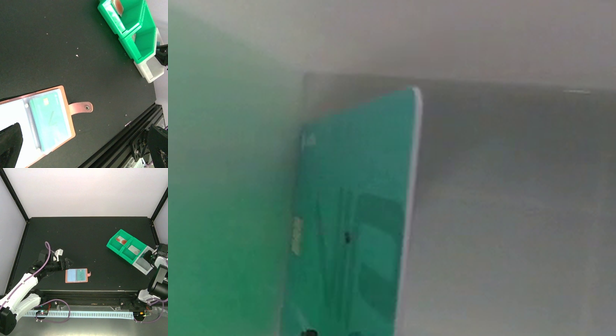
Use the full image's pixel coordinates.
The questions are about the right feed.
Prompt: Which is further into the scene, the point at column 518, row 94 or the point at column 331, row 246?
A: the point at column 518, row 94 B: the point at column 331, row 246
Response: A

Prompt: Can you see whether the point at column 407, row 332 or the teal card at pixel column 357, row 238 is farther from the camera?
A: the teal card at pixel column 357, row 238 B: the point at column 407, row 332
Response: B

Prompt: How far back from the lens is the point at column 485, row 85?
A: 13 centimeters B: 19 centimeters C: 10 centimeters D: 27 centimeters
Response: A

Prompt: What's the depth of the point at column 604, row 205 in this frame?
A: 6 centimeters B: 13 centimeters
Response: B

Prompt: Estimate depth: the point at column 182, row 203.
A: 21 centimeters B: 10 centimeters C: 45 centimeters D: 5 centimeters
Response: B

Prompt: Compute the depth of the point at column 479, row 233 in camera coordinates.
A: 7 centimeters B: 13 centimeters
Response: B

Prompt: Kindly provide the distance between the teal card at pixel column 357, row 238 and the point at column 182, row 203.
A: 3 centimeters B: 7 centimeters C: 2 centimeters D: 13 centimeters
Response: A

